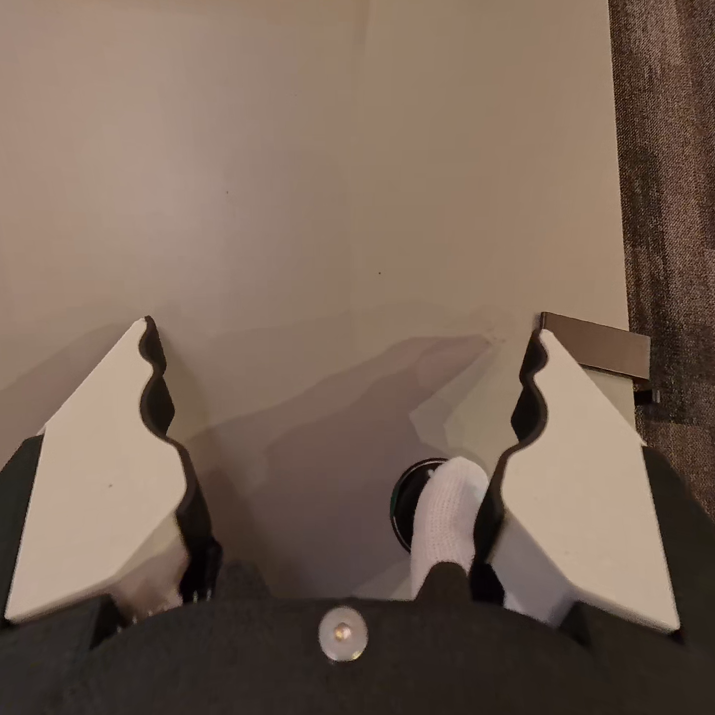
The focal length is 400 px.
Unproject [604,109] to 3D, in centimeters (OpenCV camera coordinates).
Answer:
(11.3, -11.4, 19.1)

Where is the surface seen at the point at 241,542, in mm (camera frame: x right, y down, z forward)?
(-39, 61, 132)

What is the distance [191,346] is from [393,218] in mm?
94

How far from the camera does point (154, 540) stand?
6.3 centimetres

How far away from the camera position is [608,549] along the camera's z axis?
6.5 centimetres

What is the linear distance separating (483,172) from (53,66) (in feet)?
0.585

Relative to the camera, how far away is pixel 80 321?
13.6 centimetres

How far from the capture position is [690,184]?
47.63 inches

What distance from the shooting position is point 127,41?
0.160m

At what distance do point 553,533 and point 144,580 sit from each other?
65 mm

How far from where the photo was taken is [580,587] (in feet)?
0.196

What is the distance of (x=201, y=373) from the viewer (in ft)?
0.459

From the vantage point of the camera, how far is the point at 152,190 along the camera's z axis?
150 millimetres

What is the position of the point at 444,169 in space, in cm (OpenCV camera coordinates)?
(3.6, -8.0, 17.3)

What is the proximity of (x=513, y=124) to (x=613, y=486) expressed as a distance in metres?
0.167

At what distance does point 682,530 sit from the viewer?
6.8 cm

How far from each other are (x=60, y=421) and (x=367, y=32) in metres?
0.198

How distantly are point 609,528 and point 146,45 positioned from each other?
0.730 ft
